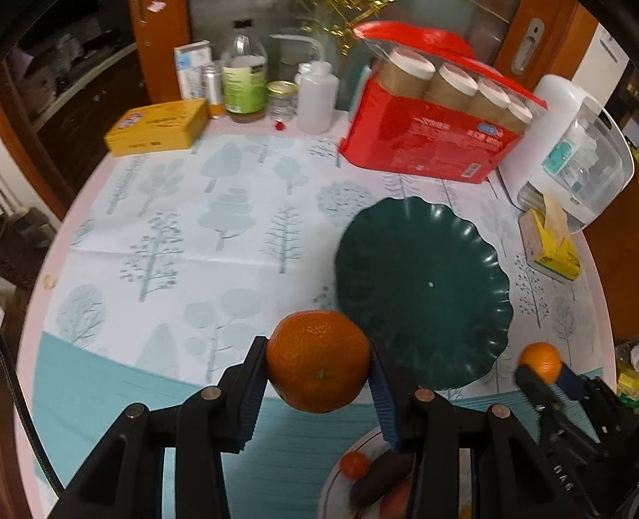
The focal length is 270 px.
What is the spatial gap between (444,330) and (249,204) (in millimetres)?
288

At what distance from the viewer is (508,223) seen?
39.4 centimetres

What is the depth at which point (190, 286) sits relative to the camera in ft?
0.885

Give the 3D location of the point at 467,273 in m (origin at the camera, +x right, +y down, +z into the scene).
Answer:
(0.200, 0.015, 0.317)

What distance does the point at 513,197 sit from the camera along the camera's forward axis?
407 mm

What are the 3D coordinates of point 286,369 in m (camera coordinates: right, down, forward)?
(-0.012, 0.040, 0.092)

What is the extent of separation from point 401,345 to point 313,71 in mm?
402

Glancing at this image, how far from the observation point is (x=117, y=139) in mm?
338

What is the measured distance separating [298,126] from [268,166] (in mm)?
117

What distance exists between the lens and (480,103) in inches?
10.55

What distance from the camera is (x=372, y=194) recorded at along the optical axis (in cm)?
37.0

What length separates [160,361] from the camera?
224 millimetres

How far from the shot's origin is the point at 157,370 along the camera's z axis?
0.219 m

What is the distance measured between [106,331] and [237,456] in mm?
204

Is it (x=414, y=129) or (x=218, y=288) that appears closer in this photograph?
(x=218, y=288)

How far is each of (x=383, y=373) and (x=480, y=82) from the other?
382mm

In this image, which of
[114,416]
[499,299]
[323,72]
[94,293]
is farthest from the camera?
[323,72]

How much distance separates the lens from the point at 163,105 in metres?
0.378

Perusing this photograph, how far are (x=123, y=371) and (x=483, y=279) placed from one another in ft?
1.508

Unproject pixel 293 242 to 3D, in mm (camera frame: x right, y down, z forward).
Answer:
(-31, -20, 313)

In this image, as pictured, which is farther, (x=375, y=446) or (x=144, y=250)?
(x=144, y=250)

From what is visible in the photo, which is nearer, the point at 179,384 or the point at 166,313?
the point at 179,384

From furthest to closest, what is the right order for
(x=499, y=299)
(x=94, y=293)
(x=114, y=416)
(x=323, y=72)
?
(x=323, y=72) → (x=499, y=299) → (x=94, y=293) → (x=114, y=416)
